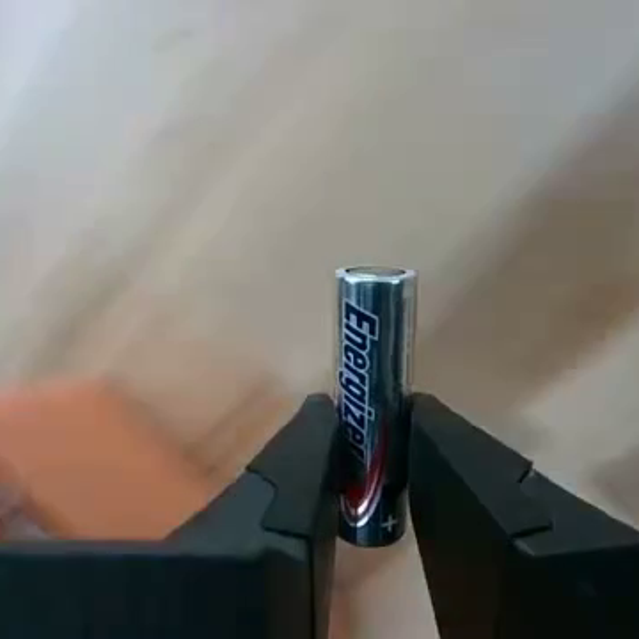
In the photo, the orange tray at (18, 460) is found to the left of the gripper.
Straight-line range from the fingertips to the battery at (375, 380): 2 centimetres.
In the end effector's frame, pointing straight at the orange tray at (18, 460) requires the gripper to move down.
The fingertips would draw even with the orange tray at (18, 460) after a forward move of 3 centimetres.
